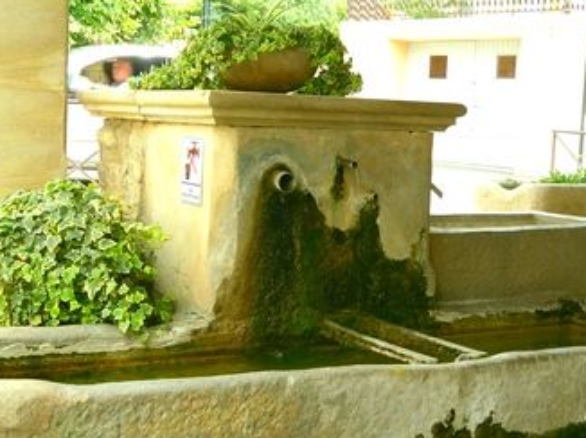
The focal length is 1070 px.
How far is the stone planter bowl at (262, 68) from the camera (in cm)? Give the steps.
Endpoints: (221, 81), (314, 66)
True span: about 35.8 cm
Span in the image = sqrt((314 - 221)^2 + (81 - 66)^2) = 94 px
Distance = focal length * true span / span in the image = 1070 * 35.8 / 94 = 407.5 cm
